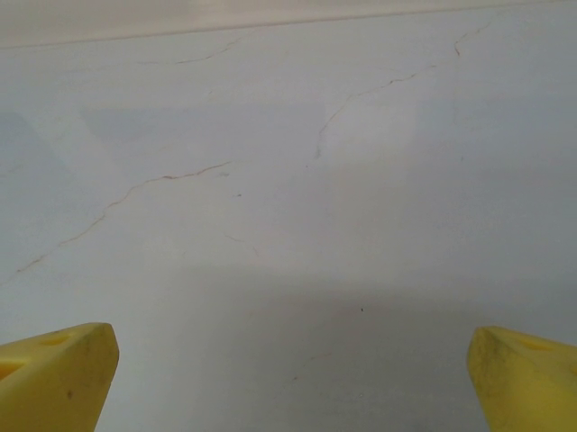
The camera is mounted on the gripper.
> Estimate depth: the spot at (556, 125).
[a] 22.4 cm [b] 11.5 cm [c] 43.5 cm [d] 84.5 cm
[a]
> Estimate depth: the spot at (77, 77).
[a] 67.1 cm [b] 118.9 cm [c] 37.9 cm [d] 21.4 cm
[c]
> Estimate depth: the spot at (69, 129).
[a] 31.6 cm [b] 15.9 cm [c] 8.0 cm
[a]
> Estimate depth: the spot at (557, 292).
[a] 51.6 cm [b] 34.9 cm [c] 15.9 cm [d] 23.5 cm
[c]
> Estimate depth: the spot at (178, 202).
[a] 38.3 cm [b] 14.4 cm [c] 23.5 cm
[c]
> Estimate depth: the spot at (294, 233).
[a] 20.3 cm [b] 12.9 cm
[a]
